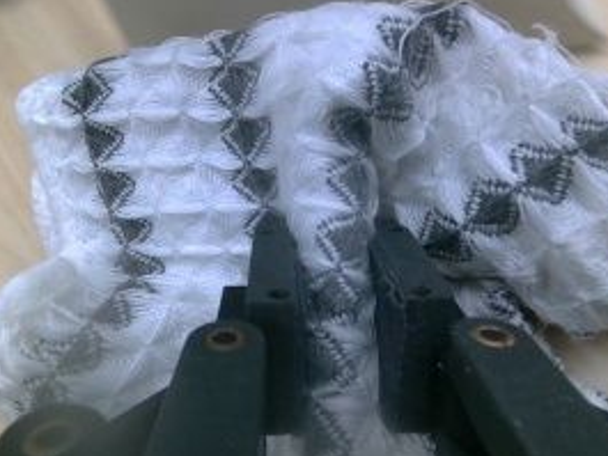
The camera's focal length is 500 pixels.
Could you estimate how far the cloth at (x=372, y=152) is from the camera, in centimetres? Round it. Leave out the unit.

10

Need depth of point (x=152, y=211) from the camera. (Unit: centimetres) Round it. Leave out the unit.

11

How far back from the lens is point (x=26, y=24), in centimetres? Round it. Leave out the unit.

18

Point (x=315, y=72) to the cloth at (x=372, y=152), how far, in centimetres? Round it. Leave out the unit.

2

Estimate how far from the lens point (x=528, y=104) is. (Unit: centimetres) Round it. Leave out the unit.

9

How far is point (x=17, y=399) located from point (x=528, y=104), in centimetres? Round it. Leave out the unit.

11

